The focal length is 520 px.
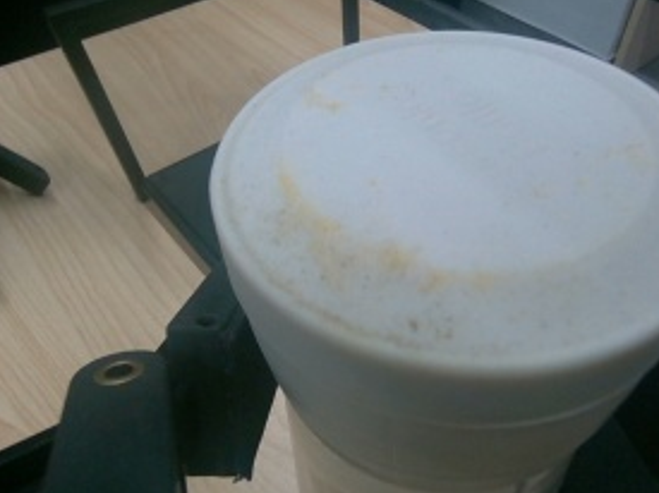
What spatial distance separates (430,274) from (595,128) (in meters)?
0.03

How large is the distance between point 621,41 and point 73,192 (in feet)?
4.94

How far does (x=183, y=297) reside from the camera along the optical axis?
0.32 metres

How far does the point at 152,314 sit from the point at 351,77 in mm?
268

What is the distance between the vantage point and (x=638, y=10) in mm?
1293

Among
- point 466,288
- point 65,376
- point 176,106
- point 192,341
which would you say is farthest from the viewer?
point 176,106

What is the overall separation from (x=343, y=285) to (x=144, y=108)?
436 millimetres

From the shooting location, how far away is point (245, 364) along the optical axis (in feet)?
0.26

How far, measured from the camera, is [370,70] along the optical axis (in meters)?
0.08

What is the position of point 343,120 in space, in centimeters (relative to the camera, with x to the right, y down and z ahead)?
(0.2, -1.7, 6.8)

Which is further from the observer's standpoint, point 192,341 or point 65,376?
point 65,376

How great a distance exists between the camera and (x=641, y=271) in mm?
50

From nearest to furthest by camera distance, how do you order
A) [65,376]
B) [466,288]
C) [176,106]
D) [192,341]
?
1. [466,288]
2. [192,341]
3. [65,376]
4. [176,106]

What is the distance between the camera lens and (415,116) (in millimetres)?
68

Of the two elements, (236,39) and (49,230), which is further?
(236,39)

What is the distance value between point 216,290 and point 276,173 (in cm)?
3.0

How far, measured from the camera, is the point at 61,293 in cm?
32.9

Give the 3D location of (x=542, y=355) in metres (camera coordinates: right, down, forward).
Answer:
(0.020, 0.010, 0.046)

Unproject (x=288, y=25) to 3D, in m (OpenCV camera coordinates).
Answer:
(-0.040, -0.225, 0.530)

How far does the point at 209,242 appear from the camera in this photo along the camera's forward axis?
0.33m

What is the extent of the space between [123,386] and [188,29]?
1.741 feet

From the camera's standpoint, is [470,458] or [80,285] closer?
[470,458]

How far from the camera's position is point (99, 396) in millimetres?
66
